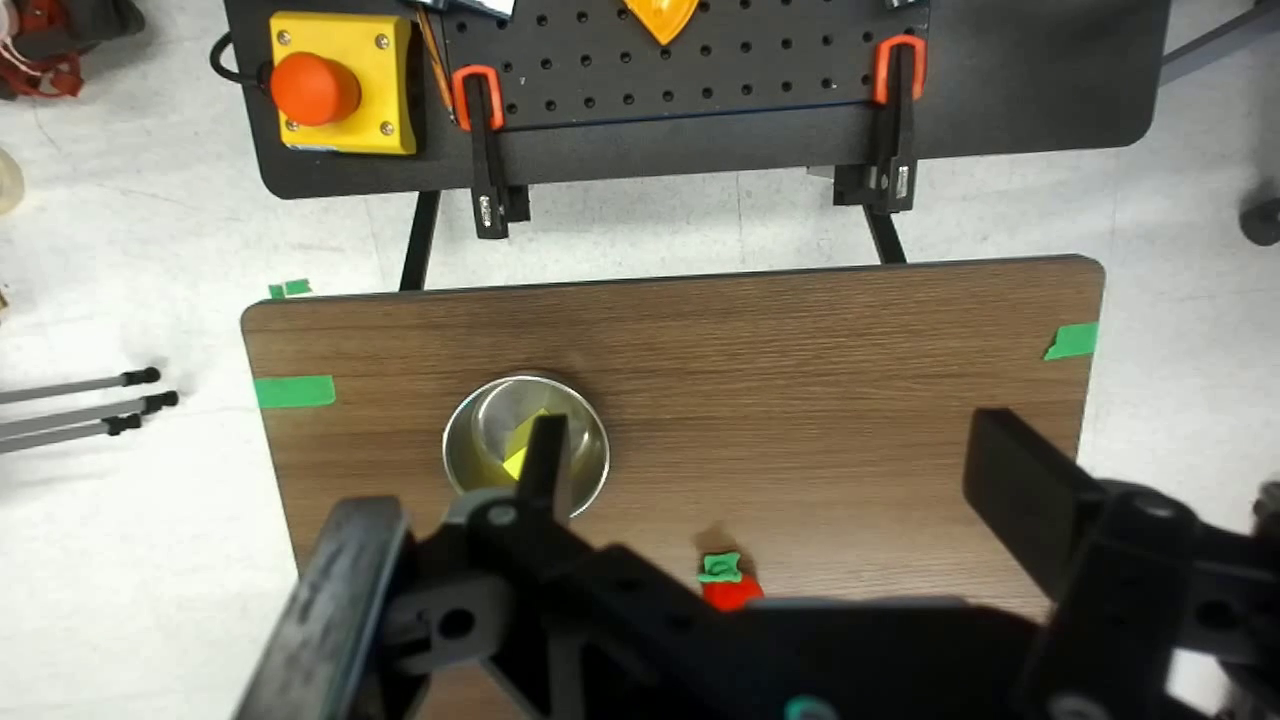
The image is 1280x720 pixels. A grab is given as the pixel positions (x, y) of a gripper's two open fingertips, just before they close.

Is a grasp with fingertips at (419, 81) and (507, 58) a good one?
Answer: No

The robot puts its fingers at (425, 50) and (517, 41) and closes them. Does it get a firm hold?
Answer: No

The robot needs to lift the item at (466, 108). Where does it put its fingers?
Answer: [[462, 155], [515, 144]]

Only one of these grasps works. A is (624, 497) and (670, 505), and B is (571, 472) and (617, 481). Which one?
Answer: B

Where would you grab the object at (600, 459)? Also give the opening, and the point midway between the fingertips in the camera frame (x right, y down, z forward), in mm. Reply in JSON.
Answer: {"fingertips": [[577, 448], [622, 458]], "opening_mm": 36, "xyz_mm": [-33, 71, 565]}

